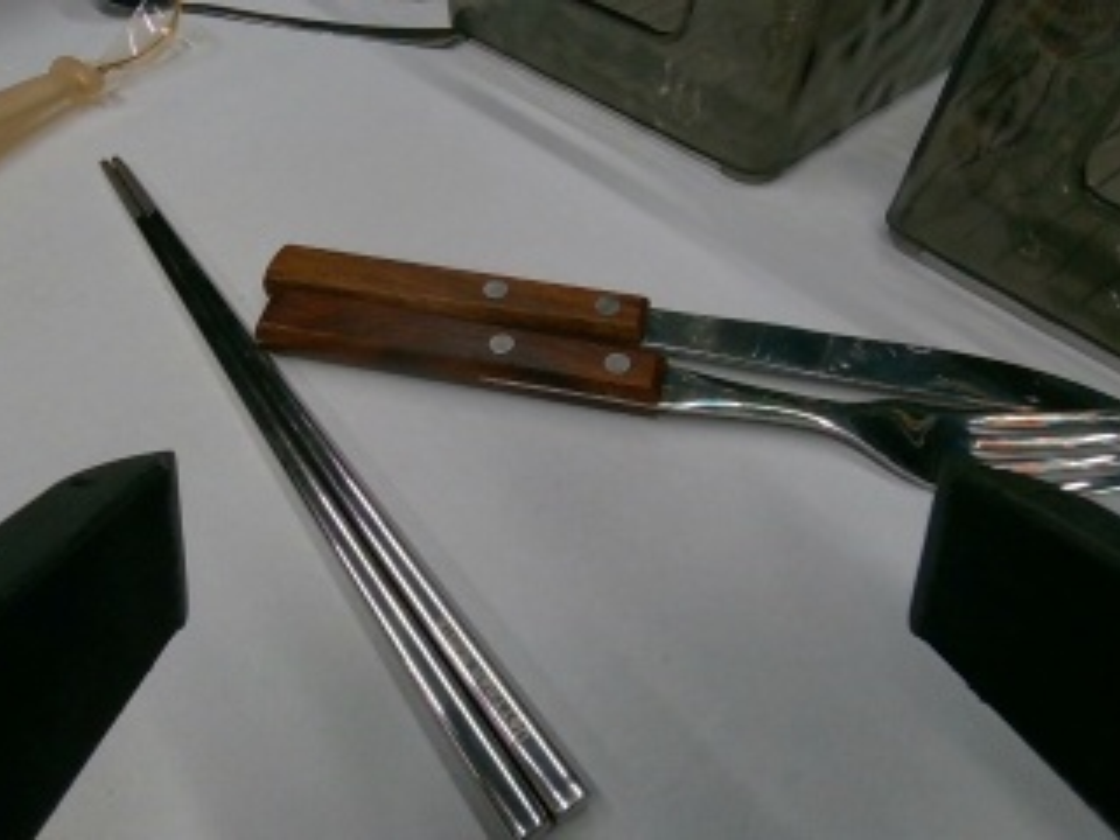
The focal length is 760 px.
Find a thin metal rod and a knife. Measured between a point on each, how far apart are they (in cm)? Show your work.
Thin metal rod: pixel (313, 463), depth ≈ 16.8 cm
Knife: pixel (565, 309), depth ≈ 17.9 cm
Offset in the image plane ≈ 6.7 cm
Depth offset = 17.9 - 16.8 = 1.1 cm
Total distance = sqrt(offset in the image plane^2 + depth offset^2) = sqrt(6.7^2 + 1.1^2) = 6.8 cm
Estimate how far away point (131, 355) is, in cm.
19.5
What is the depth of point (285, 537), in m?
0.16
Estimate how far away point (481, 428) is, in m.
0.17
